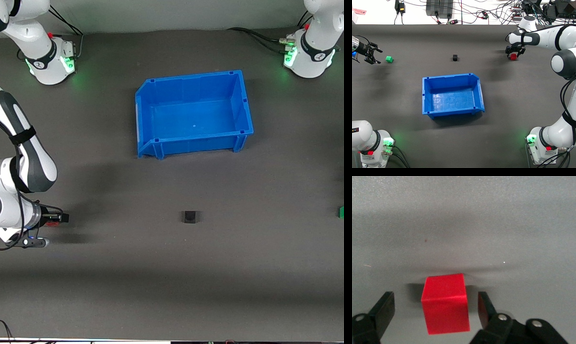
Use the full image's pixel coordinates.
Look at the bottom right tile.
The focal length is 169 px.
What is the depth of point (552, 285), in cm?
16.4
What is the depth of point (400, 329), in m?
0.18
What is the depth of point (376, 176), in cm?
13.7
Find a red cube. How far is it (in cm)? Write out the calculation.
Pixel: (446, 302)
Endpoints: (441, 275), (447, 333)
Span in pixels = sqrt((447 - 441)**2 + (333 - 275)**2) = 58 px
Real span ~ 4.7 cm
Distance = focal length * real span / span in pixels = 169 * 4.7 / 58 = 13.7 cm
